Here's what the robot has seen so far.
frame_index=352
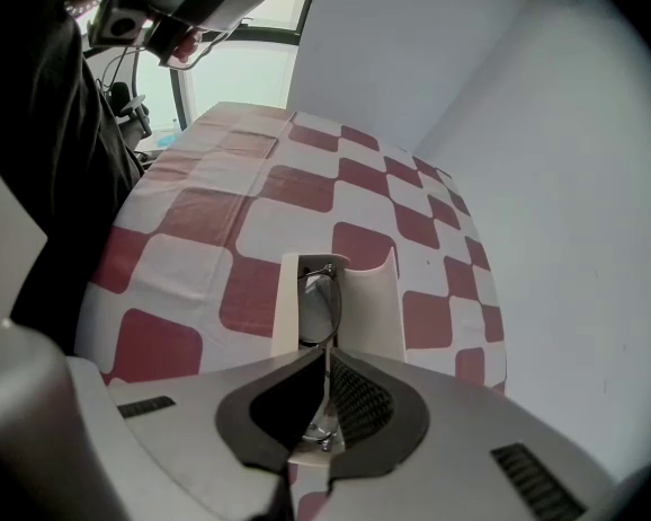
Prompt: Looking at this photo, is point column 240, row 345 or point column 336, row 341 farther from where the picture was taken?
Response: Looks like point column 336, row 341.

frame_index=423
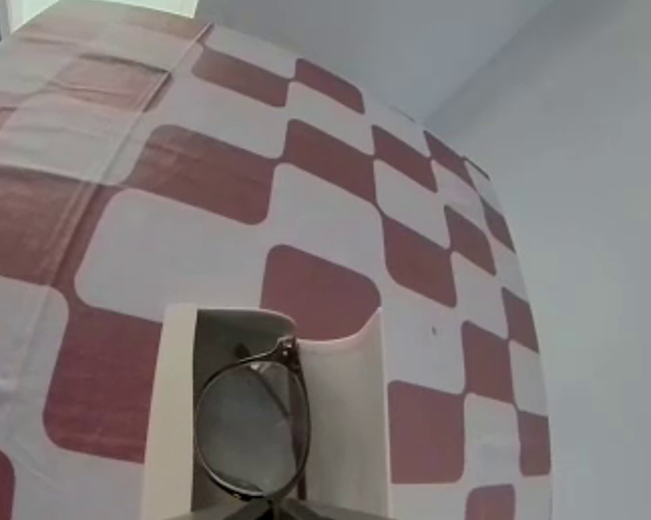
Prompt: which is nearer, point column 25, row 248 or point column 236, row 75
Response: I'd say point column 25, row 248.

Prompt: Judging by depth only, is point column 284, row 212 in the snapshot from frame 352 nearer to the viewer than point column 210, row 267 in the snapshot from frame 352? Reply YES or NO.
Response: NO

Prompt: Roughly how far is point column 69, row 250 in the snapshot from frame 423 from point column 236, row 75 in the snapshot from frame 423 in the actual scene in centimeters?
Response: About 22.0 centimeters apart.

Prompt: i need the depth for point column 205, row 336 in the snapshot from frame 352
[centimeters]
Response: About 11.2 centimeters.

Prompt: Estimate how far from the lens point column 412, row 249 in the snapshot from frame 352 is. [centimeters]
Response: The depth is 21.4 centimeters.

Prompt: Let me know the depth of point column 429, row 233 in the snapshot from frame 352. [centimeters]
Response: 24.3 centimeters or so.

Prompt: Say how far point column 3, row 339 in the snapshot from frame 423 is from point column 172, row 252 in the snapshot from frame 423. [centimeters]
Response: Somewhere around 9.2 centimeters.

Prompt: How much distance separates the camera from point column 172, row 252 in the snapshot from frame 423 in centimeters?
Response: Roughly 14.8 centimeters.

